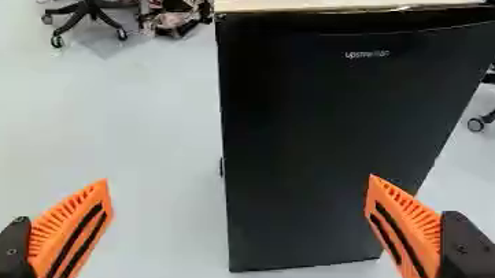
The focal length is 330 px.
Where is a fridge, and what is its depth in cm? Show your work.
Location: (343, 134)
Opposite edges: (220, 109), (469, 100)
Span in the image = sqrt((469 - 220)^2 + (109 - 100)^2) = 249 px
True span: about 45.2 cm
Depth = focal length * true span / span in the image = 330 * 45.2 / 249 = 59.9 cm
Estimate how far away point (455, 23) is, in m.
0.499
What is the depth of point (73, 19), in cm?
207.7
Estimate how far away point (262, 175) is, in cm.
68.3
